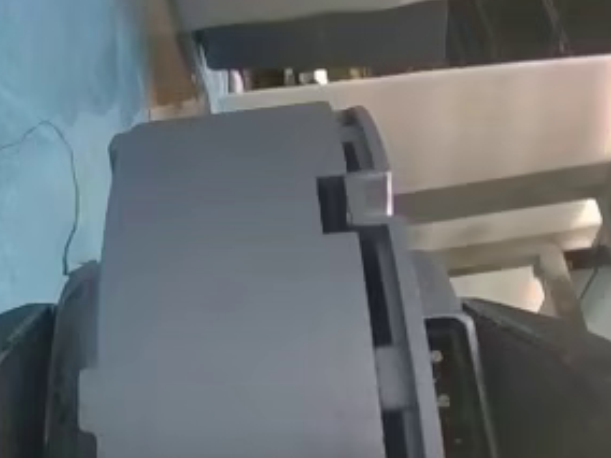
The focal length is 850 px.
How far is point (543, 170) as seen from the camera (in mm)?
976

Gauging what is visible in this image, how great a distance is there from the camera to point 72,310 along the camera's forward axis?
9.9cm

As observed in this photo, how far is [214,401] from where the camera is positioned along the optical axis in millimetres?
75

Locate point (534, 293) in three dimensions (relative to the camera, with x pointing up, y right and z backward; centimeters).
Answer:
(-8.1, 27.9, -109.8)

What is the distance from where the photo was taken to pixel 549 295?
3.482 ft

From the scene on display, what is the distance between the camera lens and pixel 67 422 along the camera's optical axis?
9.0 centimetres

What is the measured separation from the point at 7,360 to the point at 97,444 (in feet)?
0.049

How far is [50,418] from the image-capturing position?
0.091 meters

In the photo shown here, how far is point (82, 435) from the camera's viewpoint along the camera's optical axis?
0.248 feet

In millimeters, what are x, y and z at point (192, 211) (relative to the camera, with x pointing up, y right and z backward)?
(2, -12, -89)

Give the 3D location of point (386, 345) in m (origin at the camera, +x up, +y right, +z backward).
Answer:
(-0.011, 0.007, -0.080)

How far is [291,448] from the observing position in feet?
0.240

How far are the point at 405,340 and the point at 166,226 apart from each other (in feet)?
0.088

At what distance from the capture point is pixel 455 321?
0.292 ft

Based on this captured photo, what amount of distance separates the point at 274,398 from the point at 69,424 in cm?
2.8
